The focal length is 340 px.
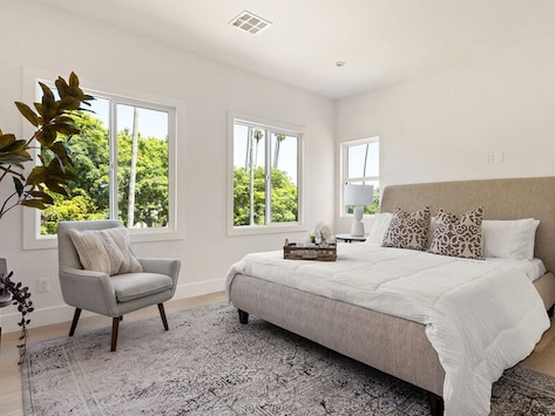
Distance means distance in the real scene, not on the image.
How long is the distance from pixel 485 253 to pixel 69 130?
3.40 meters

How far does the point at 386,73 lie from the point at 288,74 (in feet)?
4.07

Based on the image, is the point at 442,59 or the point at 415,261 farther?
the point at 442,59

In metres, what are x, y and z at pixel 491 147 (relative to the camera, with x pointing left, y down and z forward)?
(-2.34, -0.67, 3.54)

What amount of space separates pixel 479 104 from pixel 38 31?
169 inches

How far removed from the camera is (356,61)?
3.90 m

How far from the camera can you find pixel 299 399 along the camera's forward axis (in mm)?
1785

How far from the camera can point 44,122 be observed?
2.13 metres

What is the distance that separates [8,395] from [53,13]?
9.77 feet

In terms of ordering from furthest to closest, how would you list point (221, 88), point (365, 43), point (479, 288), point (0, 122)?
point (221, 88) > point (365, 43) > point (0, 122) > point (479, 288)

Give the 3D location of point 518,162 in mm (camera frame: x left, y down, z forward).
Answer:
(-2507, -475, 3340)

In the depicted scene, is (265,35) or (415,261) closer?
(415,261)

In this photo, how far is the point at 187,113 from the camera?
386 cm

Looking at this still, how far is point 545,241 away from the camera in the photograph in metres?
2.96

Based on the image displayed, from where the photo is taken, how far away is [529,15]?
2814mm

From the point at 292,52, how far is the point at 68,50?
2.10 m

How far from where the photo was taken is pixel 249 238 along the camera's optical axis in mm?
4406

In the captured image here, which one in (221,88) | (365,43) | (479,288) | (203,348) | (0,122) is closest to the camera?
(479,288)

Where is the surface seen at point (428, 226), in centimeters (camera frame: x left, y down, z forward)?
(-155, 19, 335)

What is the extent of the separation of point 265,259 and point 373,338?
1.22 metres

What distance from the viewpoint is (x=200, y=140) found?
3954 millimetres

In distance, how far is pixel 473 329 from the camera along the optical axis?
1539mm
